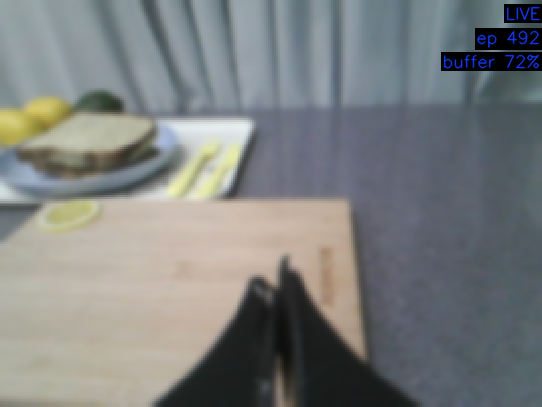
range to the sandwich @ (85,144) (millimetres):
493
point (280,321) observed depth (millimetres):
93
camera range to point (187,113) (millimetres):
784
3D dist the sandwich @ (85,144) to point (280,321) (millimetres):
463
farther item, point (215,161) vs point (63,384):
point (215,161)
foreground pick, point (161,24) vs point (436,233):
point (436,233)
